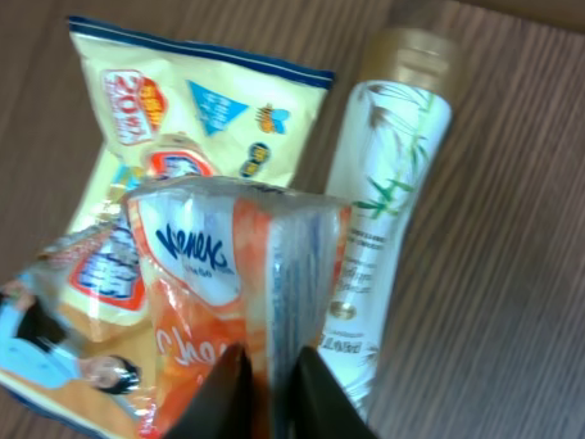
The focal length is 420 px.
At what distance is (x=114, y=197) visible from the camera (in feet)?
0.800

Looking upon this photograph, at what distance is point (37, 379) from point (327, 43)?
0.760 feet

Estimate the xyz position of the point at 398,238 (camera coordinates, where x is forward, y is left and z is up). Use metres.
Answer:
(0.195, -0.049, -0.009)

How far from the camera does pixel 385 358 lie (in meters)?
0.223

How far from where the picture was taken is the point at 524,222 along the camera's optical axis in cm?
22.0

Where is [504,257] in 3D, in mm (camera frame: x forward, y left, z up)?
(220, -109, -19)

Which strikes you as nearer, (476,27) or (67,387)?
(67,387)

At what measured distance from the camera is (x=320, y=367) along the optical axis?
8.1cm

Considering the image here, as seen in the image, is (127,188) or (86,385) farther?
(127,188)

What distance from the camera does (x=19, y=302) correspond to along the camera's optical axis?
0.636 feet

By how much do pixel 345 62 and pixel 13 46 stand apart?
0.219 m

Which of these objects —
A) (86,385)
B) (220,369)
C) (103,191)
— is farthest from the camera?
(103,191)

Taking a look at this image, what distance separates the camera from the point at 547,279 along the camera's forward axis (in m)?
0.217

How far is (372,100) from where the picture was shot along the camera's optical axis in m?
0.187

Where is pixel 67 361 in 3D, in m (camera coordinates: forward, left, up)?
(0.188, 0.105, -0.066)

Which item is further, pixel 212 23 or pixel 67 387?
pixel 212 23

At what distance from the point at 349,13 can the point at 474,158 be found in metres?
0.107

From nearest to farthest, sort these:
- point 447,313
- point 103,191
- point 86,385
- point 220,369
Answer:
1. point 220,369
2. point 86,385
3. point 447,313
4. point 103,191

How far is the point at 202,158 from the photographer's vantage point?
0.206 m

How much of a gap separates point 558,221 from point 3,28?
1.175 ft

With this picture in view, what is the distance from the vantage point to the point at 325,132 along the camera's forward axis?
0.235 m

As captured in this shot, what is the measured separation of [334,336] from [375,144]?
8.7 centimetres

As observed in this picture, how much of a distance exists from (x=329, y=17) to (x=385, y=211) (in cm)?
12.8
